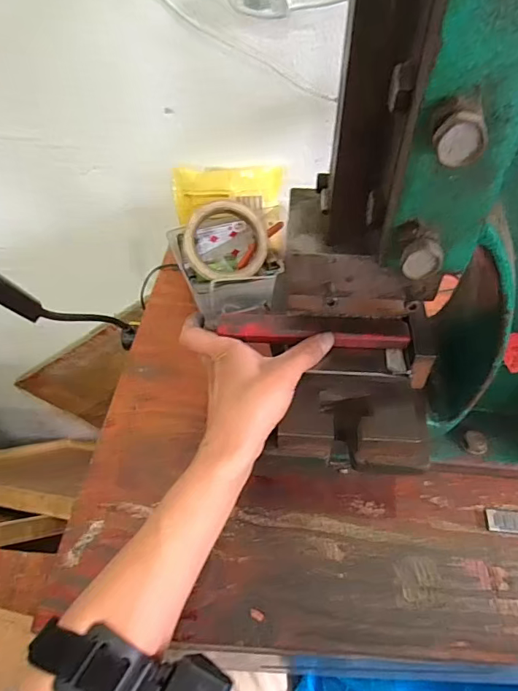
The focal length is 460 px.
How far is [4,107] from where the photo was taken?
1.941ft

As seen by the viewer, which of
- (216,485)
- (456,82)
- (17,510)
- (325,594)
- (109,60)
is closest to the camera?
(456,82)

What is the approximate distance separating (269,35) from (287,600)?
1.717 ft

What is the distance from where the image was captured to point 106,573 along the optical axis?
10.64 inches

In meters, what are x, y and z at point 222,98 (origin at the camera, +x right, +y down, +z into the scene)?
(-0.042, -0.286, 0.551)

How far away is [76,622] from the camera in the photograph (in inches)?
9.85

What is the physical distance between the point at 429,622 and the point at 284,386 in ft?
0.684

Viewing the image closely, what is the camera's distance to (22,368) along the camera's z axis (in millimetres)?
1080

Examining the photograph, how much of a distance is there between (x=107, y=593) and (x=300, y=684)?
0.268 metres

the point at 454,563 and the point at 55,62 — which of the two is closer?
the point at 454,563

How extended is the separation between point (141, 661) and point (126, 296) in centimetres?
62.3

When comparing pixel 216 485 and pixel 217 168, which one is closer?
pixel 216 485

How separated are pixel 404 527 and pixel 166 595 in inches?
8.14

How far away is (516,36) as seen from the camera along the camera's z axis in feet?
0.505

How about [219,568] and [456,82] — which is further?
[219,568]

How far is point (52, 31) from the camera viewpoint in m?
0.526

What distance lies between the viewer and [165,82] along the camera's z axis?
54.5 cm

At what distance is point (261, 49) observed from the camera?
1.591ft

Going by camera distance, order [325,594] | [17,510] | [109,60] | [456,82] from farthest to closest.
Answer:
1. [17,510]
2. [109,60]
3. [325,594]
4. [456,82]

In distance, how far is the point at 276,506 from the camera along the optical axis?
0.393 metres

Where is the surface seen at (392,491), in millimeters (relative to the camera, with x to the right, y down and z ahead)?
(119, 131, 398)

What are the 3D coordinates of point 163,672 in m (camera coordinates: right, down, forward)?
(-0.054, 0.187, 0.256)

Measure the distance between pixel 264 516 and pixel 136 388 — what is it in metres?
0.193
